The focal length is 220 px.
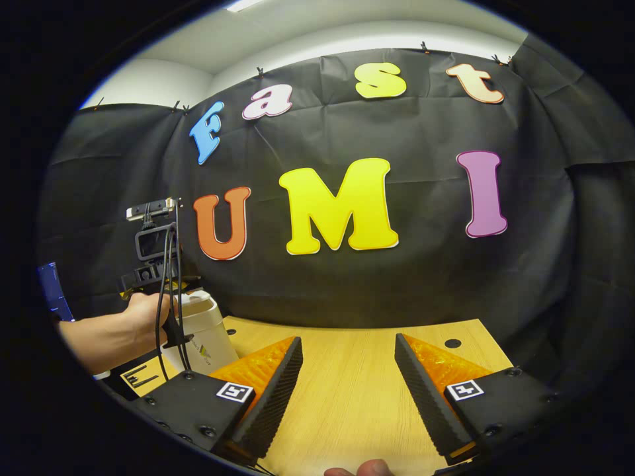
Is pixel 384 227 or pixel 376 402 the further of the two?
pixel 384 227

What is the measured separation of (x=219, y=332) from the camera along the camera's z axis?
1.398ft

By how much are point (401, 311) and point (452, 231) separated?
0.354 metres

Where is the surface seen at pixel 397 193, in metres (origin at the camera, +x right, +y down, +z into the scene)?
(0.237, -0.155, 0.591)

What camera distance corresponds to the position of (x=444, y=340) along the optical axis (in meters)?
0.529

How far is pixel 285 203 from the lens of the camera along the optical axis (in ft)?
2.317

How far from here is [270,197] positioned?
2.367ft

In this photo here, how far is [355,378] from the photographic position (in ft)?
1.459

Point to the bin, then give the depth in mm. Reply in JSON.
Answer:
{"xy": [203, 330], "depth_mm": 394}

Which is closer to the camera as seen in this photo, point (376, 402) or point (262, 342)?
point (376, 402)

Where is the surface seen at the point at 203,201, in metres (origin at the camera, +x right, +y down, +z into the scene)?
(-0.491, -0.173, 0.801)

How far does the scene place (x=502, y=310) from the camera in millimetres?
521

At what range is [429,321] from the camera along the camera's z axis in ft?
2.084

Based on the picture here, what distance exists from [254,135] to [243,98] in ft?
1.013

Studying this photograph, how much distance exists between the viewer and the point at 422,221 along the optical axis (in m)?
0.575

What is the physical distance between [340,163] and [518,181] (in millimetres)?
623

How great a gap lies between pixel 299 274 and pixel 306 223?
19.7 centimetres

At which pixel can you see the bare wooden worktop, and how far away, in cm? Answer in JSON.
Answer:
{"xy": [355, 396], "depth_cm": 37.0}
